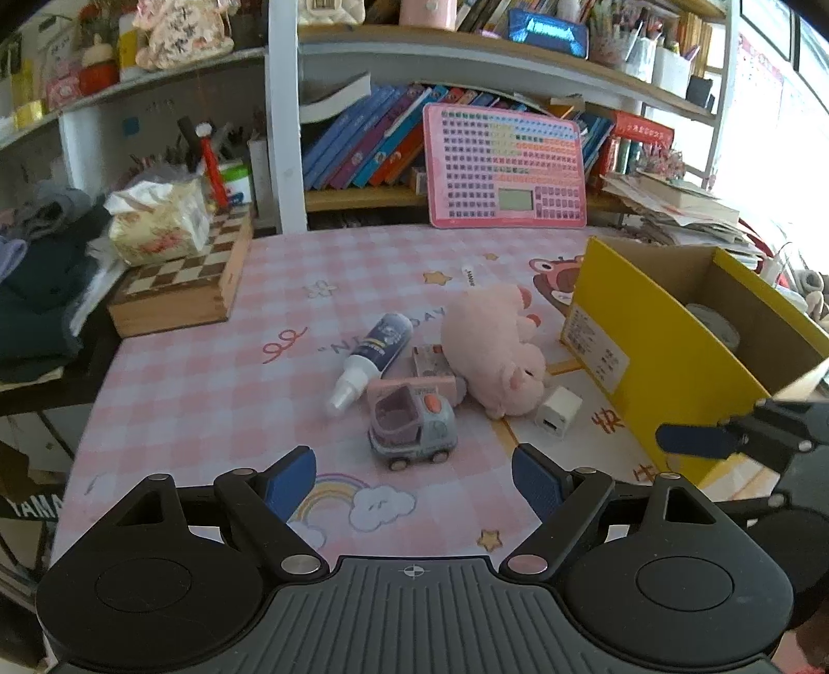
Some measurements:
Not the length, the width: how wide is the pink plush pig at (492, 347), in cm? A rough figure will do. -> 7 centimeters
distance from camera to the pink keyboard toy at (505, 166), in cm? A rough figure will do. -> 59 centimeters
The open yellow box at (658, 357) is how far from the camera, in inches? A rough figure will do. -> 10 inches
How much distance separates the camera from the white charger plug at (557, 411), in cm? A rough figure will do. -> 27 centimeters
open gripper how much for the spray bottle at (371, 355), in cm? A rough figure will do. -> 3 centimeters
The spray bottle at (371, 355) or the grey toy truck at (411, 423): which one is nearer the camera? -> the grey toy truck
